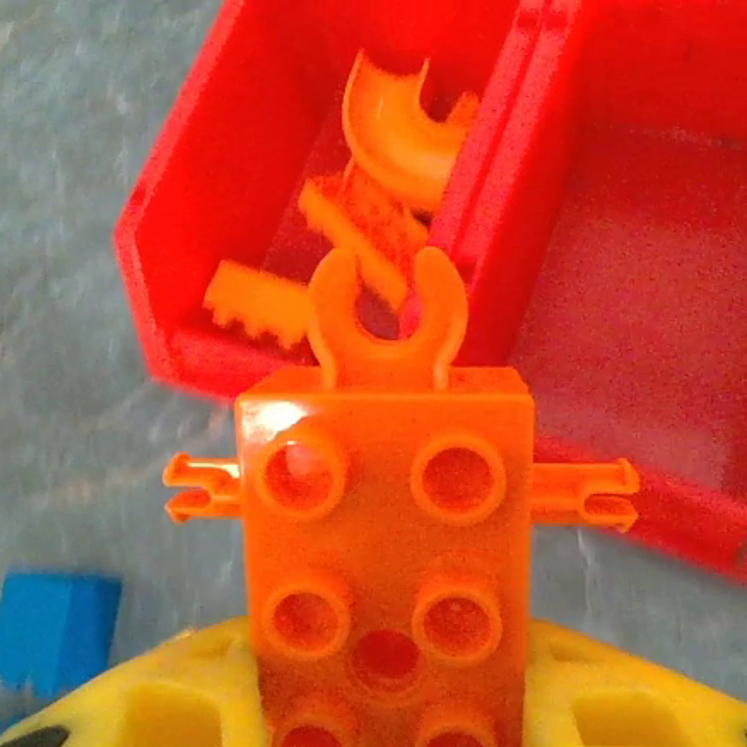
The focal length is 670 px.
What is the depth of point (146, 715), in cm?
6.9
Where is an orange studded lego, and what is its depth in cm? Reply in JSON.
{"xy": [387, 488], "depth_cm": 7.0}
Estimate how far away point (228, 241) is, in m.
0.276
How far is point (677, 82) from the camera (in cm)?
24.7
